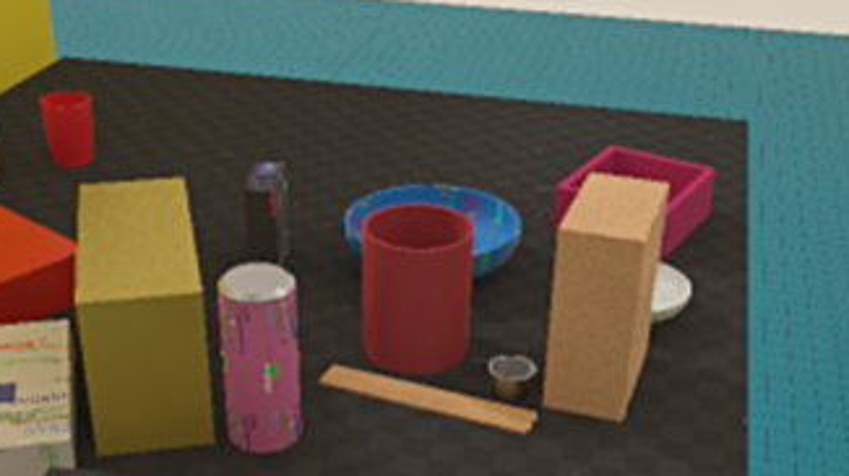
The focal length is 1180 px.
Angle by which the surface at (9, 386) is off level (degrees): 0
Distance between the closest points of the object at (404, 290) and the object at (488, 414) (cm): 1.6
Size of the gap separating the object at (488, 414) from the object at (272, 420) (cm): 5.6
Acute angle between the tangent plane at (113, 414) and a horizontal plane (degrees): 90
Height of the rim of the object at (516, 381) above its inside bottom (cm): 1.7
